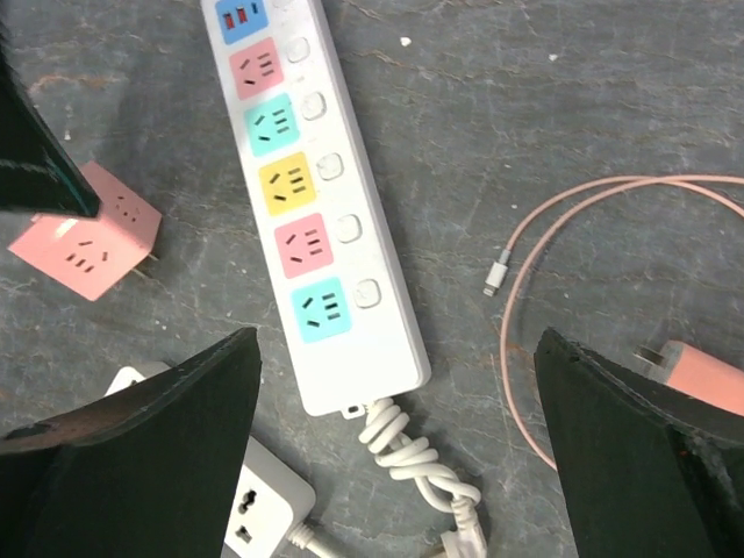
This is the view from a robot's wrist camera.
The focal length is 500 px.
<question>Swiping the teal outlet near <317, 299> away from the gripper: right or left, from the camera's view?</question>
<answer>left</answer>
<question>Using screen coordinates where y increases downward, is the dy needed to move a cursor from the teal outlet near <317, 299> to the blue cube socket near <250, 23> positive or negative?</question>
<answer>negative</answer>
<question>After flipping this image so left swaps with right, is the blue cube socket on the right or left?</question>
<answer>right</answer>
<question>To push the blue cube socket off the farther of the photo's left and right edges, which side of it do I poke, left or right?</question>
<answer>left</answer>
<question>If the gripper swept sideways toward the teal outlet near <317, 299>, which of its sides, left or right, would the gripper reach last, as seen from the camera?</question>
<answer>left</answer>
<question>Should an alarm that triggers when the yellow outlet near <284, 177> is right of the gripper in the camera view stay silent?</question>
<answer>yes</answer>
